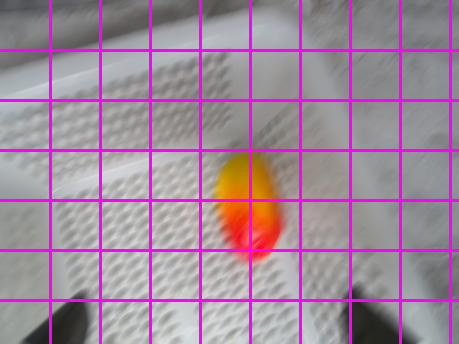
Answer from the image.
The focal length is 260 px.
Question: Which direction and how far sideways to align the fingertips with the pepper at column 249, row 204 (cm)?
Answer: right by 2.5 cm

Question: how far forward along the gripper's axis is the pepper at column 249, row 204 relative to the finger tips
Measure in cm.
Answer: 9.4 cm

